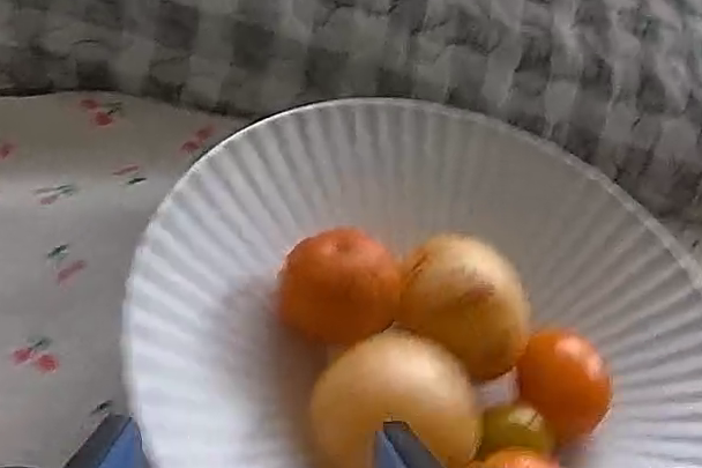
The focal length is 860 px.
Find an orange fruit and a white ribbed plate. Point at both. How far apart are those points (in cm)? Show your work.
Orange fruit: at (342, 282), depth ≈ 25.1 cm
White ribbed plate: at (221, 381), depth ≈ 24.3 cm
Offset across the image ≈ 4.5 cm
Depth offset = 25.1 - 24.3 = 0.8 cm
Straight-line distance = √(offset across the image² + depth offset²) = √(4.5² + 0.8²) = 4.6 cm
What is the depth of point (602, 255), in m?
0.301
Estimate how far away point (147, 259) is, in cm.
24.4
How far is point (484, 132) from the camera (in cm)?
31.5
